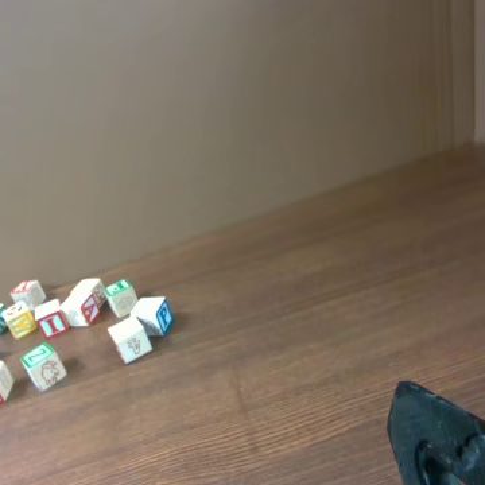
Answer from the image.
From the hand's current position, the green-and-white cube seen at (121, 297) is to the left.
Measured at the fingertips, my distance to the baseball cube seen at (41, 361) is 37.0 cm.
In the pointing direction, the distance still to close between the jaws and the green-and-white cube seen at (121, 297) is 36.0 cm.
